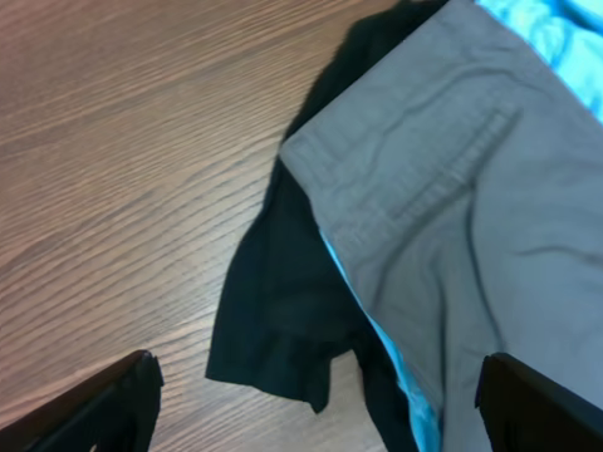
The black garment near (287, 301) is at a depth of 32.9 centimeters.
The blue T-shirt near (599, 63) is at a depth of 32.6 centimeters.
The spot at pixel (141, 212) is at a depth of 37.0 centimeters.
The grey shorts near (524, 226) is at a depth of 31.5 centimeters.
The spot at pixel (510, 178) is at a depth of 31.6 centimeters.
